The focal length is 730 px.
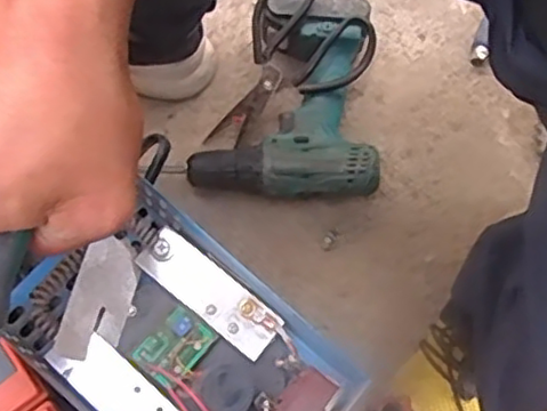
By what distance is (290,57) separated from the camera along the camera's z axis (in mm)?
703

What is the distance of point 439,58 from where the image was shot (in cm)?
76.5

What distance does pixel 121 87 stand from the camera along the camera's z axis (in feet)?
0.83

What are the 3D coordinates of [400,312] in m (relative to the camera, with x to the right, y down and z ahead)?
(0.114, 0.096, 0.663)

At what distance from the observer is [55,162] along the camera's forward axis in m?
0.24

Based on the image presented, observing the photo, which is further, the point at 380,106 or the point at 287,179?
the point at 380,106

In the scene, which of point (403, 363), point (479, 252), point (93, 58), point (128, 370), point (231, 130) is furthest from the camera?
point (231, 130)

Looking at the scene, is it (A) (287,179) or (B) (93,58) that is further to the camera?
(A) (287,179)

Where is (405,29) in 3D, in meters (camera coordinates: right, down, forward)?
(0.141, -0.188, 0.778)

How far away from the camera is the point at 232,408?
34.4 cm

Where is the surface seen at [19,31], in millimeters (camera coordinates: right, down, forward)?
(-83, -57, 236)

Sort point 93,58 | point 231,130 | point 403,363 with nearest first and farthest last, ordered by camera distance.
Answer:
point 93,58 < point 403,363 < point 231,130

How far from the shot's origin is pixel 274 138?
680mm

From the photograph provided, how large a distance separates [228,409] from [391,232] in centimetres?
38.0

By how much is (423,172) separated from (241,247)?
19.2 cm

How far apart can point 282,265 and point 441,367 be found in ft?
0.57

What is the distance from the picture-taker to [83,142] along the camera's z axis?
0.798 feet

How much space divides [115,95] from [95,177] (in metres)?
0.03

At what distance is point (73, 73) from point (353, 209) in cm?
48.6

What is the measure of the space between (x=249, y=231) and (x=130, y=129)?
17.02 inches

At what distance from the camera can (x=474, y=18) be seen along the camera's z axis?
0.79 metres

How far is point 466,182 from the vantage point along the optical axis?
2.330ft

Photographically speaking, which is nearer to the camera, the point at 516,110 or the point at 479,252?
the point at 479,252
